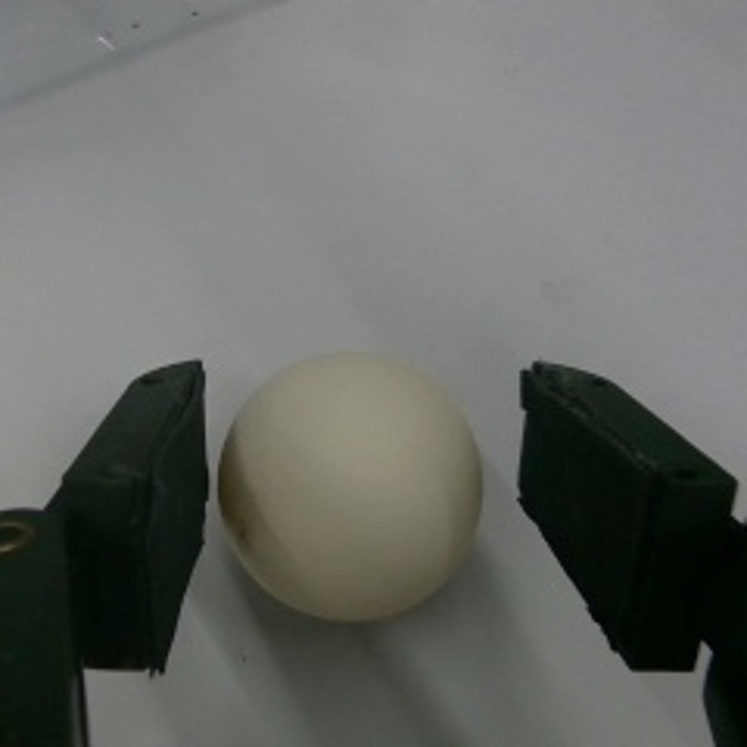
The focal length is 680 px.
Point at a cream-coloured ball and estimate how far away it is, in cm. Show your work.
Pixel: (350, 462)
Opposite edges: (328, 355), (372, 616)
Apparent size = √((372 - 328)² + (616 - 355)²) = 265 px
Physical size ≈ 3.4 cm
Distance from the camera = focal length × physical size / apparent size = 680 × 3.4 / 265 = 8.7 cm
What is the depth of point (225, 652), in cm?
11.1
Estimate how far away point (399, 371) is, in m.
0.09
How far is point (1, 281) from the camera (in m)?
0.14
